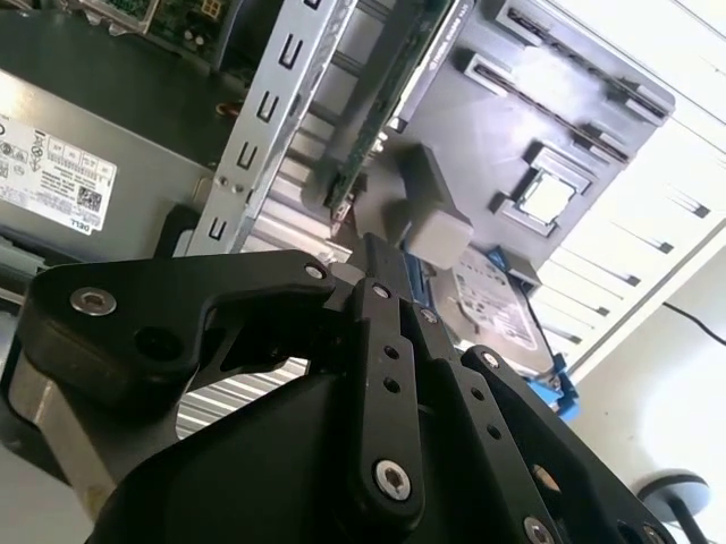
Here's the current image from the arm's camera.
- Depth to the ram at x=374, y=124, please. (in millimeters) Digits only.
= 278
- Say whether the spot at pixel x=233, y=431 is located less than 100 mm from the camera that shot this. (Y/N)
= Y
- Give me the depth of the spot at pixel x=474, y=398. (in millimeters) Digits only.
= 89
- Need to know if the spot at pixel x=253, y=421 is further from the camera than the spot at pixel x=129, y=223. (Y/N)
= N
